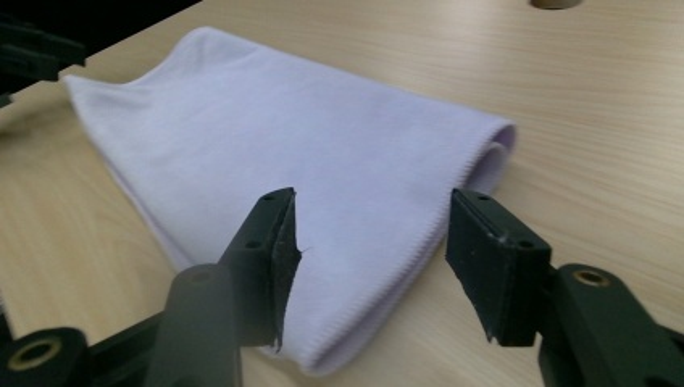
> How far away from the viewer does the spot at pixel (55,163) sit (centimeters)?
33.9 centimeters from the camera.
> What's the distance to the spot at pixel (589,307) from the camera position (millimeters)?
The camera is 58 millimeters from the spot at pixel (589,307).
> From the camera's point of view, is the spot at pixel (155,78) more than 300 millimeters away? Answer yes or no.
yes
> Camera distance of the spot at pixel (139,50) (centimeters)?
It's about 50.8 centimeters away.
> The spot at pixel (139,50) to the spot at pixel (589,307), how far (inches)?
Best guess: 23.8 inches.
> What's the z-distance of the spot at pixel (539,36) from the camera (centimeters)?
It's about 32.0 centimeters away.
